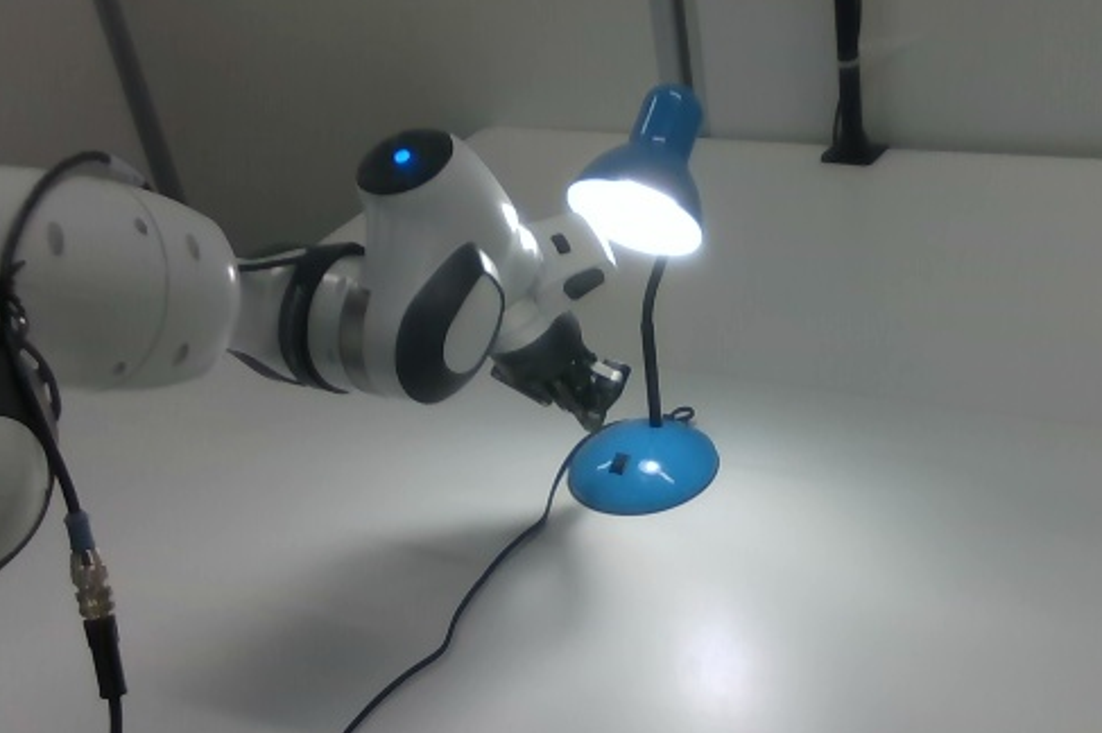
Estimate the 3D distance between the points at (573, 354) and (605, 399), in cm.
5.9
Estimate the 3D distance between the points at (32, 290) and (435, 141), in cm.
34.7
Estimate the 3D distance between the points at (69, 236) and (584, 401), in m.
0.558
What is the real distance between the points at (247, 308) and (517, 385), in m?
0.295
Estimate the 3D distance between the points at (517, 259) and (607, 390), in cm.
16.4
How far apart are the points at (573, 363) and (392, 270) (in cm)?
22.1
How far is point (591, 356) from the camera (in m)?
1.101
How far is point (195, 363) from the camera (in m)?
0.722
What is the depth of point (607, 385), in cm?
110.8
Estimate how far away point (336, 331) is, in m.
0.909
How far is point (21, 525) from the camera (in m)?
0.578
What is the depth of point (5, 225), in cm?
61.8
